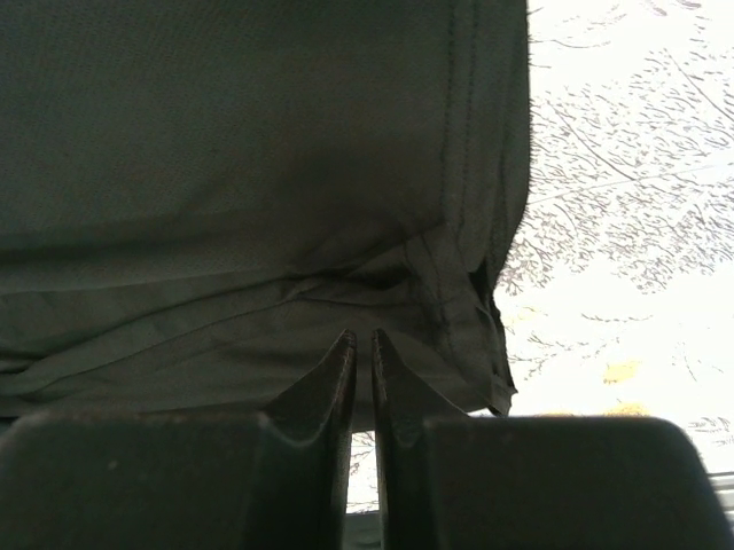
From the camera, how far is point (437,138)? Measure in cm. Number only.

15.5

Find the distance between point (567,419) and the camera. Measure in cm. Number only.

3.4

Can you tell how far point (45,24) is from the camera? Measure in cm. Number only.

13.1

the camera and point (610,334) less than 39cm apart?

Yep

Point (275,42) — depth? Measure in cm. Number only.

13.4

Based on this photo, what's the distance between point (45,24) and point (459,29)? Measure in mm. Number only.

122

